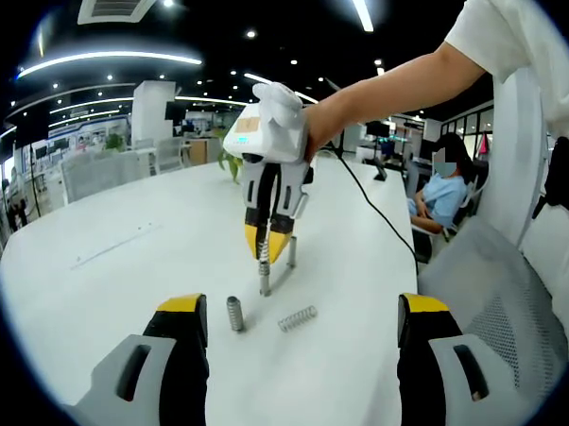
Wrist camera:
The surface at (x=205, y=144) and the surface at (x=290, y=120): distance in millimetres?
4661

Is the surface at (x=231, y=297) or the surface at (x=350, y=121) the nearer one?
surface at (x=231, y=297)

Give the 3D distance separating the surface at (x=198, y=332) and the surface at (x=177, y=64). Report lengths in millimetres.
5592

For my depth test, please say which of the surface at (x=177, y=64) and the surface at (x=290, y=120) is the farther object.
surface at (x=177, y=64)

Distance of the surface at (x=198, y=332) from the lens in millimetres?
77

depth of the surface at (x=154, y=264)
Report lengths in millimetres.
309

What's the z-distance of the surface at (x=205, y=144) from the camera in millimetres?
4176

